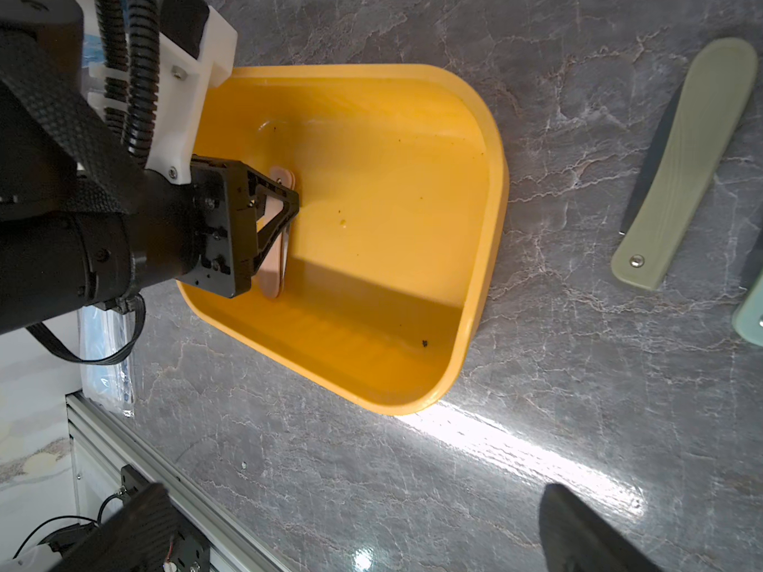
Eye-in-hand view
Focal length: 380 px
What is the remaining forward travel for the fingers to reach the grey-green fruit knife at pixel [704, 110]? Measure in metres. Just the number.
0.111
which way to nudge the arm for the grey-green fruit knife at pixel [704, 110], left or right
right
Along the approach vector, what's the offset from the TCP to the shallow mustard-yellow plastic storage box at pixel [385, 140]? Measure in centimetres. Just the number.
20.1
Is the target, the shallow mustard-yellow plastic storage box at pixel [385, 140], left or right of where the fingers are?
right
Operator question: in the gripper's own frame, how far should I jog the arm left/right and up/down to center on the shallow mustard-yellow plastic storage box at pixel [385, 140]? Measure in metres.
right: 0.021, then up: 0.061
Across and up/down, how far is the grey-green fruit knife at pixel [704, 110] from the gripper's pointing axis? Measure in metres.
right: 0.147, then up: 0.081
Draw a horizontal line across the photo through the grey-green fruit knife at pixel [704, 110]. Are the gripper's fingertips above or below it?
below
